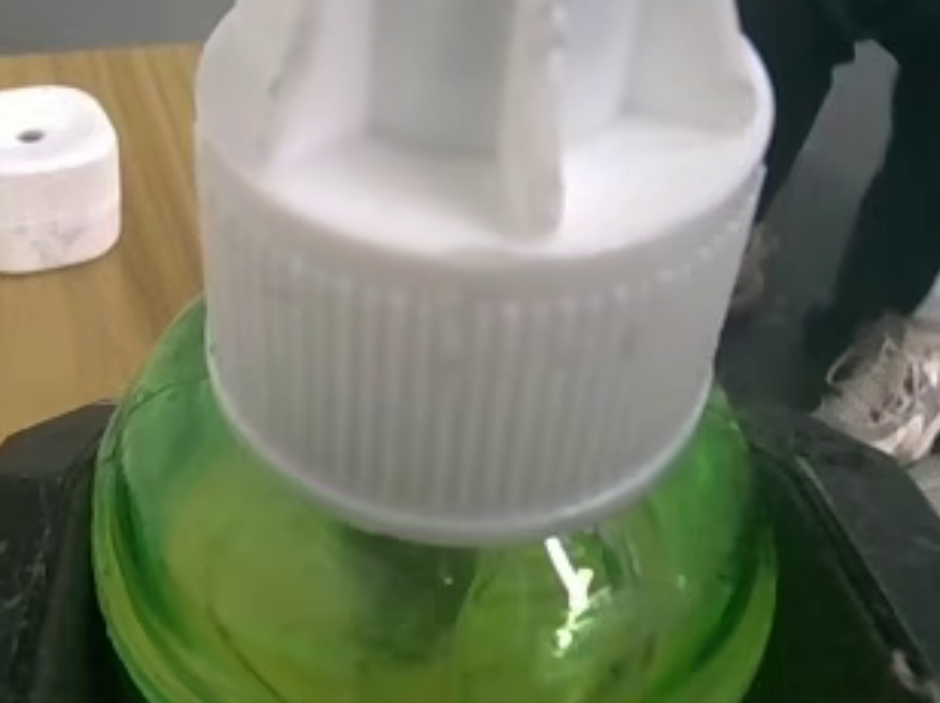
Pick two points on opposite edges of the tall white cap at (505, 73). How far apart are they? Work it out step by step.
True span ~ 2.7 cm
Opposite edges: (202, 73), (758, 73)
Span in the image = 758 - 202 = 556 px
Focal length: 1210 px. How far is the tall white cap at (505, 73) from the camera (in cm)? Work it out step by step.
Distance = focal length * true span / span in the image = 1210 * 2.7 / 556 = 5.9 cm
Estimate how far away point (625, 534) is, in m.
0.064
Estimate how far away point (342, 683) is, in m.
0.063
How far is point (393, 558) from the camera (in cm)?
6.1
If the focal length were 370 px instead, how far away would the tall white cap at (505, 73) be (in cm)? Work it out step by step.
Distance = focal length * true span / span in the image = 370 * 2.7 / 556 = 1.8 cm
